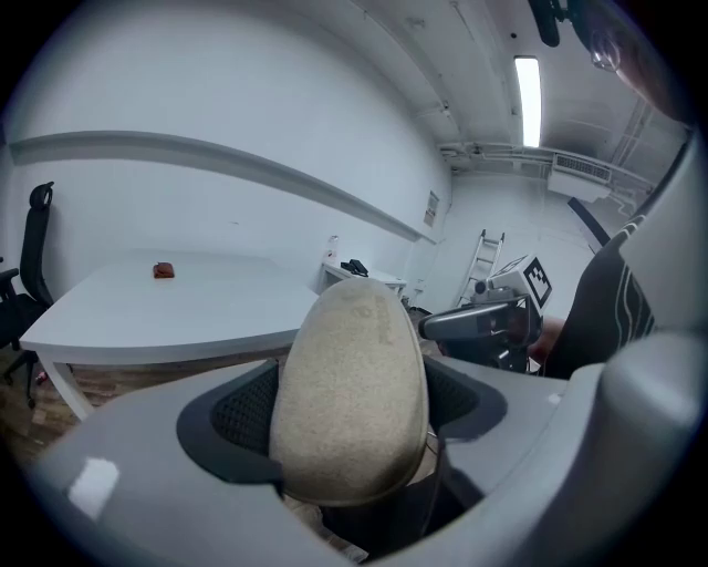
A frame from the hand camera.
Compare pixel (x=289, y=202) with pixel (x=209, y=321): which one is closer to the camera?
It's pixel (x=209, y=321).
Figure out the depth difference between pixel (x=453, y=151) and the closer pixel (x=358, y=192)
About 62.6 cm.
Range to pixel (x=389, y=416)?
It's 6.1 cm away.
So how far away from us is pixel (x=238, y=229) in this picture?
Looks like 108.8 cm.
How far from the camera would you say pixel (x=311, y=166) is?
Close to 113.9 cm.
